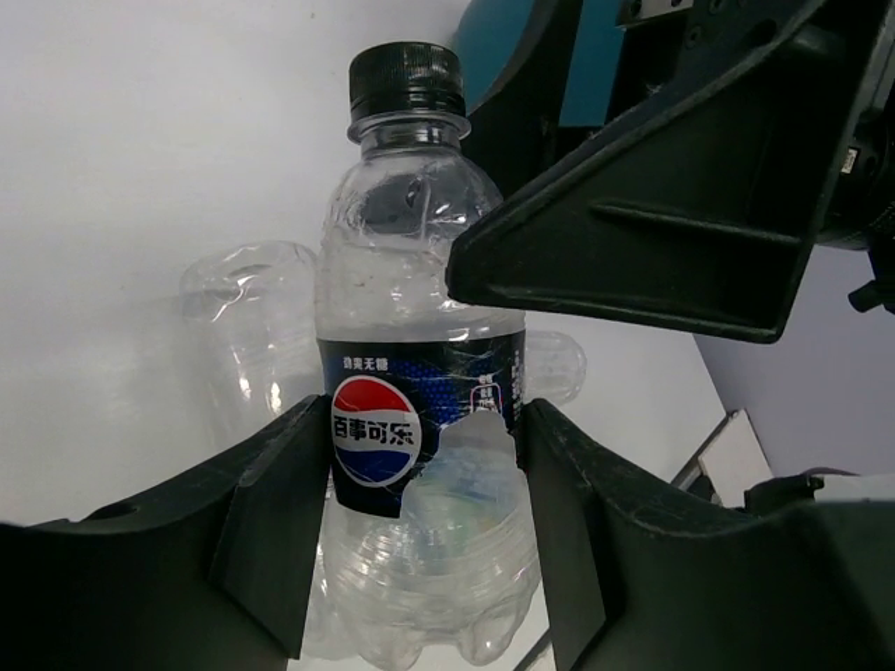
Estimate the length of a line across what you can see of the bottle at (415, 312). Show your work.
True span ≈ 14.8 cm
Opposite edges: (399, 44), (435, 642)
Apparent span = √((435 − 399)² + (642 − 44)²) = 599 px
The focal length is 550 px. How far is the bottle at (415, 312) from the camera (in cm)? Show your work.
Distance = focal length × true span ÷ apparent span = 550 × 14.8 ÷ 599 = 13.6 cm
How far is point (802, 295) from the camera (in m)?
0.694
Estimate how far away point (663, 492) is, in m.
0.079
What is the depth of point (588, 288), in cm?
12.0
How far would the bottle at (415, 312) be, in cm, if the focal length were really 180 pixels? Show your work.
Distance = focal length × true span ÷ apparent span = 180 × 14.8 ÷ 599 = 4.4 cm
